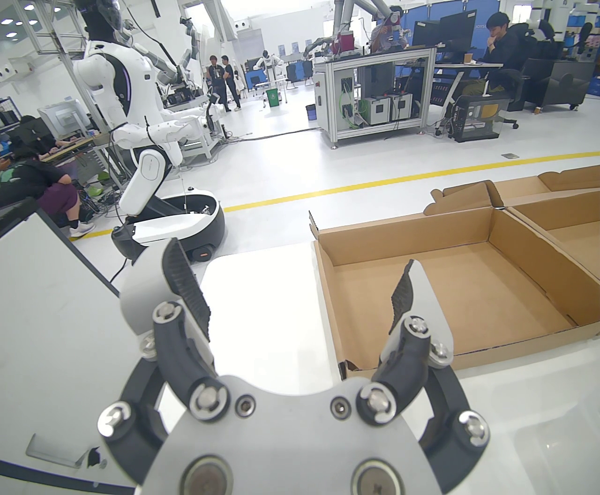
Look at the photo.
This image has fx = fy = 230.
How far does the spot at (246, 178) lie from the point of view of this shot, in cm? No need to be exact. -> 259 cm.
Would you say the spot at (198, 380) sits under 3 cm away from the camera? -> Nope.
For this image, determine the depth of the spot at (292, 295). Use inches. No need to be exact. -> 16 in.
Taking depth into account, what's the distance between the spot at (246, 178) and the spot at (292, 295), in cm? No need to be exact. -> 244 cm.
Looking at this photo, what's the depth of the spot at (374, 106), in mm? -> 2597 mm.
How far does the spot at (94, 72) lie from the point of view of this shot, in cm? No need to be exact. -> 86 cm.
